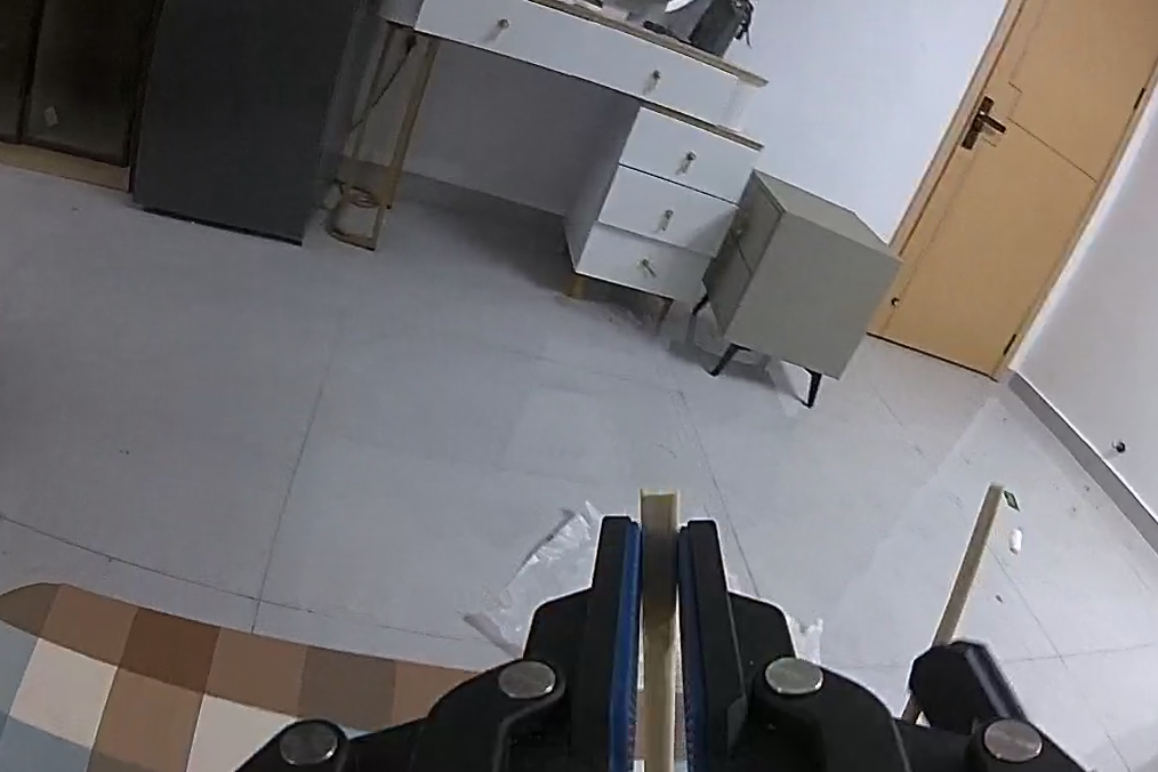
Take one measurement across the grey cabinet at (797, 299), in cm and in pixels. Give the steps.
Actual size ≈ 44.4 cm
Opposite edges: (712, 260), (867, 332)
Size in pixels = sqrt((867 - 712)^2 + (332 - 260)^2) = 171 px
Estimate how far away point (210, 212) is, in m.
1.391
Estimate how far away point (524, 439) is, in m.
1.270
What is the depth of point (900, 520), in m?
1.535
